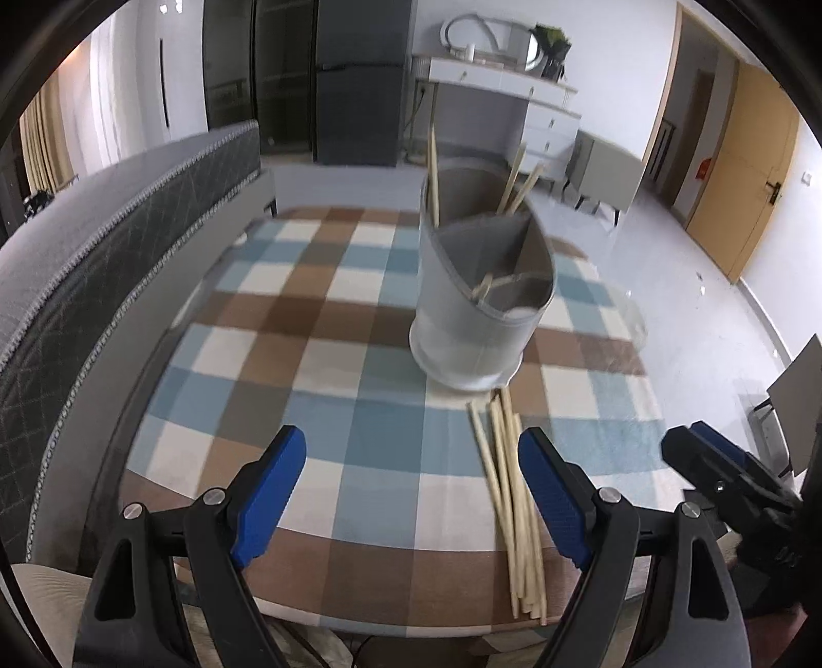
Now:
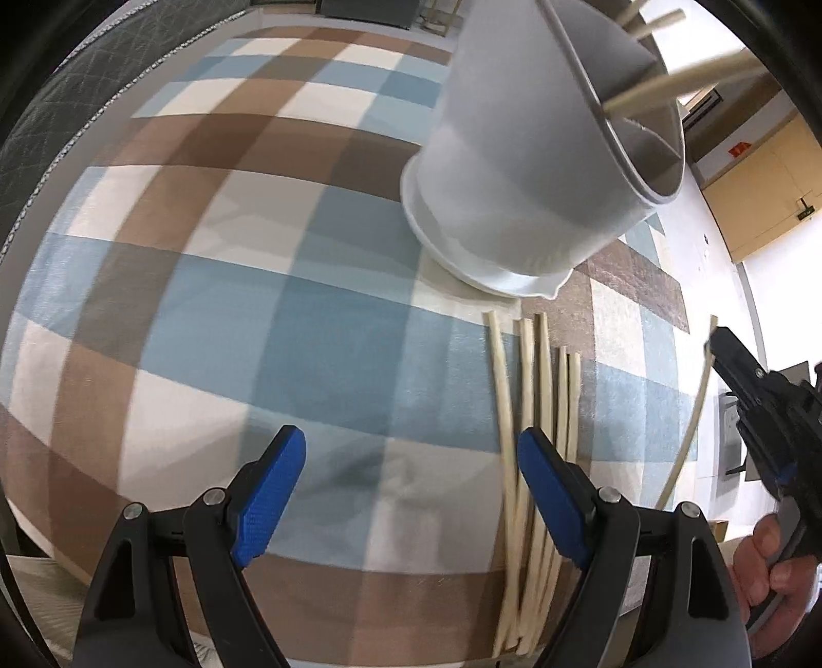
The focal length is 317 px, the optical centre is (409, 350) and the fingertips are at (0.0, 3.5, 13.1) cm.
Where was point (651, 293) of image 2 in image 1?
[599, 358]
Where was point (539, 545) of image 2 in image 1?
[528, 533]
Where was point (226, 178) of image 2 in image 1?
[306, 344]
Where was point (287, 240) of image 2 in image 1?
[352, 379]
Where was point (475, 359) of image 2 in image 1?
[464, 430]
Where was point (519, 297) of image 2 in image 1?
[488, 389]
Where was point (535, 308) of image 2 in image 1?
[499, 393]
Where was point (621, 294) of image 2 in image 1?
[569, 367]
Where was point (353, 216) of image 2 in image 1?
[387, 362]
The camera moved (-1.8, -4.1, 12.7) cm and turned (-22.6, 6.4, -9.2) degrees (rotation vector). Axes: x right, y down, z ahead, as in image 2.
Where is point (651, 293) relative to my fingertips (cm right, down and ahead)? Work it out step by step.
In image 1: (599, 358)
Lens distortion: too large to triangulate
Depth ≈ 22.4 cm
Right of the camera ≈ 22.1 cm
Down from the camera ≈ -5.2 cm
From the fingertips = (right, down, depth) - fingertips = (22.1, -5.2, 22.4) - (0.0, 3.5, 13.1) = (22.1, -8.7, 9.3) cm
Would closing now pinch that exact spot? no
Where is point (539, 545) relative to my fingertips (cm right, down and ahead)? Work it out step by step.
In image 1: (528, 533)
Lens distortion: noticeable, but triangulation still works here
Corrected for the turn = (528, 533) rotated by (22.6, -6.4, 9.2) degrees = (460, 400)
Parallax in y = 400 - 545 = -145 px
Pixels from centre = 400 - 350 = 50 px
Depth = (focal length × move down - pixels from centre × move ahead) / parallax = (317 × (-4.1) - 50 × 12.7) / (-145) = (-1299.7 - 635) / (-145) = -1934.7 / (-145) = 13.3 cm
Right of the camera ≈ 6.8 cm
Down from the camera ≈ 10.2 cm
From the fingertips = (right, down, depth) - fingertips = (6.8, 10.2, 13.3) - (0.0, 3.5, 13.1) = (6.8, 6.7, 0.2) cm
Would closing now pinch that exact spot? no
